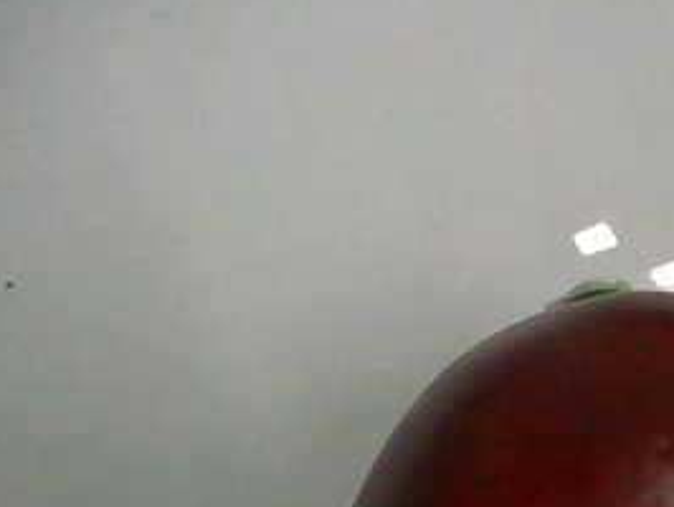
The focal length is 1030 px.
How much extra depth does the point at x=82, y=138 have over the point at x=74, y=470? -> approximately 3.3 centimetres
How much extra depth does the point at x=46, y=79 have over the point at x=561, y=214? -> approximately 3.2 centimetres
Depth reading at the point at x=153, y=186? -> approximately 17.3 centimetres
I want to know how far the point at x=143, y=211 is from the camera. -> approximately 17.0 centimetres
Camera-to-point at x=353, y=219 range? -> approximately 16.2 centimetres
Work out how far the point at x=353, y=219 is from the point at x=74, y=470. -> approximately 5.4 centimetres
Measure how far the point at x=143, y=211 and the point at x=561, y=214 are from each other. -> approximately 6.5 centimetres
